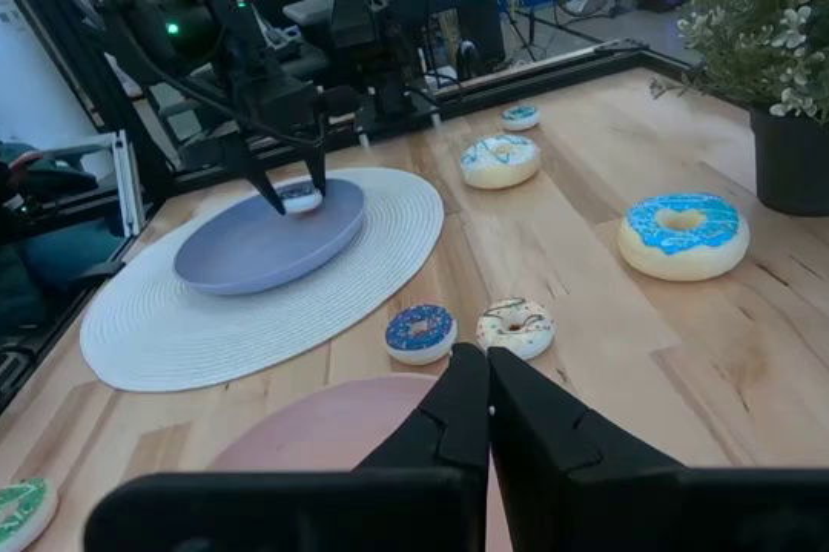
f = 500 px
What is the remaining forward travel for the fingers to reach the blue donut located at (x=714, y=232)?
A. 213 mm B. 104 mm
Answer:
A.
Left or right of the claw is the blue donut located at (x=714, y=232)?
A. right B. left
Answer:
A.
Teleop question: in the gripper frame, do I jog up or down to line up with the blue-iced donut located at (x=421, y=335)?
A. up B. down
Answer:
B.
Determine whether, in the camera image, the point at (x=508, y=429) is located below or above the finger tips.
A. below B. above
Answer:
A.
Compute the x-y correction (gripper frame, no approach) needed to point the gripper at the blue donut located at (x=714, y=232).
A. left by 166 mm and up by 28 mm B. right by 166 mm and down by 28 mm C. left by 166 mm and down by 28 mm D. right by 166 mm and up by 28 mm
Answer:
B.
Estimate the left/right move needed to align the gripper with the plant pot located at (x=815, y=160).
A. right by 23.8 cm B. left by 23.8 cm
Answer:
A.
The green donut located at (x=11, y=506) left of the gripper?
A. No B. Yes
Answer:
B.
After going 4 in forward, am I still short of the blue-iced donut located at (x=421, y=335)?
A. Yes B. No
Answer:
A.
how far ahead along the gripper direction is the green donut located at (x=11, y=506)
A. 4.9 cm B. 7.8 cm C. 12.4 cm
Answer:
C.
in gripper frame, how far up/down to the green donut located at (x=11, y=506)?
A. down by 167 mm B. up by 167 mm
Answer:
A.
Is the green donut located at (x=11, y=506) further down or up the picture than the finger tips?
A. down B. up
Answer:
A.
